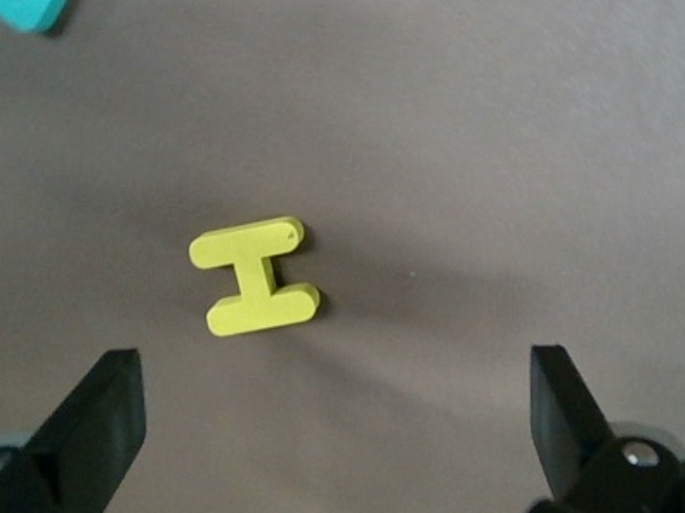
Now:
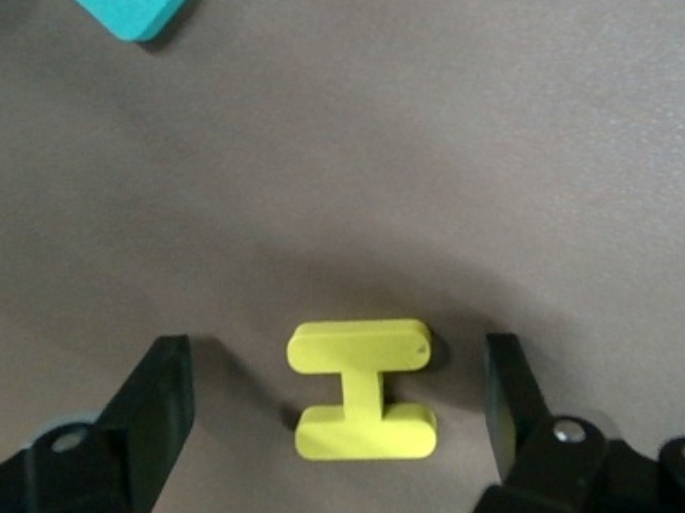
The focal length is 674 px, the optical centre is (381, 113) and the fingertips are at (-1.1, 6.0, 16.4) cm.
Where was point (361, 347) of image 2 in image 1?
[245, 241]
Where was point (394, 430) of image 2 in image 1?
[281, 302]
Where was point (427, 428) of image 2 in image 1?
[307, 297]
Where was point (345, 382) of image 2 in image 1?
[237, 270]
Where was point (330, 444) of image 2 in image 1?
[234, 321]
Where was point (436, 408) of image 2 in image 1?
[317, 284]
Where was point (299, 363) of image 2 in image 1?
[200, 261]
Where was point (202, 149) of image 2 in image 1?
[103, 110]
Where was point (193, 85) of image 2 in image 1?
[88, 60]
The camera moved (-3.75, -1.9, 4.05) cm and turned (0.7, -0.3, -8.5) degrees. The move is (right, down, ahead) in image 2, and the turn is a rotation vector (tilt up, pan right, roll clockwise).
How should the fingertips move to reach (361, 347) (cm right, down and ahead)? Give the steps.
Same point in image 1: (245, 241)
Lens distortion: small
With the camera's turn undone = (245, 241) rotated by (-0.7, 0.3, 8.5) degrees = (230, 228)
Shift in x = 230 - 361 = -131 px
Pixels from centre = 230 - 381 = -151 px
Depth = (focal length * move right - pixels from centre * move ahead) / shift = (674 * (-3.75) - (-151) * 4.05) / (-131) = (-2527.5 - (-611.55)) / (-131) = -1915.95 / (-131) = 14.6 cm
Right of the camera = (x - centre x) * depth / focal length = (361 - 381) * 14.6 / 674 = -0.4 cm
Down from the camera = (y - centre y) * depth / focal length = (347 - 113) * 14.6 / 674 = 5.1 cm
Offset = (right, down, depth) - fingertips = (-0.4, 5.1, 14.6) - (-1.1, 6.0, 16.4) = (0.7, -0.9, -1.8) cm
Between the fingers? maybe
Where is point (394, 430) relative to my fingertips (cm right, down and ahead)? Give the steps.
Same point in image 1: (281, 302)
Lens distortion: small
With the camera's turn undone = (281, 302) rotated by (-0.7, 0.3, 8.5) degrees = (257, 294)
Shift in x = 257 - 394 = -137 px
Pixels from centre = 257 - 381 = -124 px
Depth = (focal length * move right - pixels from centre * move ahead) / shift = (674 * (-3.75) - (-124) * 4.05) / (-137) = (-2527.5 - (-502.2)) / (-137) = -2025.3 / (-137) = 14.8 cm
Right of the camera = (x - centre x) * depth / focal length = (394 - 381) * 14.8 / 674 = 0.3 cm
Down from the camera = (y - centre y) * depth / focal length = (430 - 113) * 14.8 / 674 = 7.0 cm
Offset = (right, down, depth) - fingertips = (0.3, 7.0, 14.8) - (-1.1, 6.0, 16.4) = (1.4, 1.0, -1.6) cm
Between the fingers? yes
